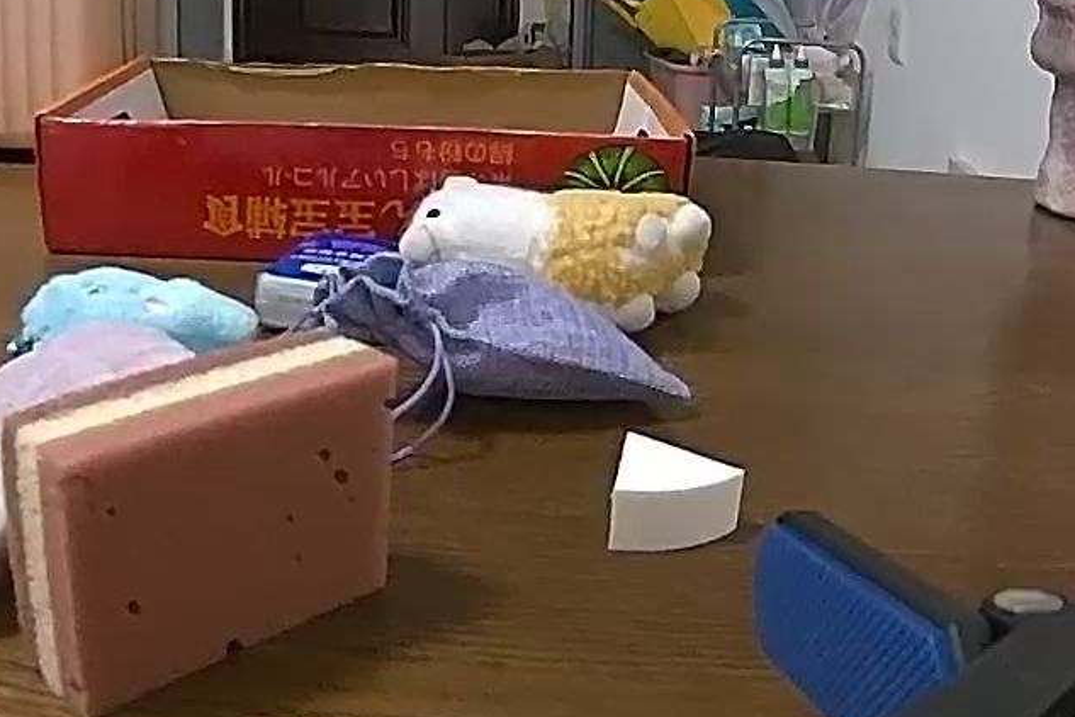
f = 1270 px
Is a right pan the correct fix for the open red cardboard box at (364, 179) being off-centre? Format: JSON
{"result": "no"}
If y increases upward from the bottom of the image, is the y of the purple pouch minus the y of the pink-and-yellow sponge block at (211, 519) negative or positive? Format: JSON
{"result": "positive"}
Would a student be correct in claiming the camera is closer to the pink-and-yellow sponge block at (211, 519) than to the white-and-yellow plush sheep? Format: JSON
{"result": "yes"}
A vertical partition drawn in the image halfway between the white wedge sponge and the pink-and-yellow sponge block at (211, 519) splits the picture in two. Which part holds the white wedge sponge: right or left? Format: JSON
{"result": "right"}
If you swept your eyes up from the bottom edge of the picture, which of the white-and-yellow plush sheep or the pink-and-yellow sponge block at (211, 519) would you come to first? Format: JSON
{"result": "the pink-and-yellow sponge block"}
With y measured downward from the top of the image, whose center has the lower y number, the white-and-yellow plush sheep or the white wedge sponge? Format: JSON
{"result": "the white-and-yellow plush sheep"}
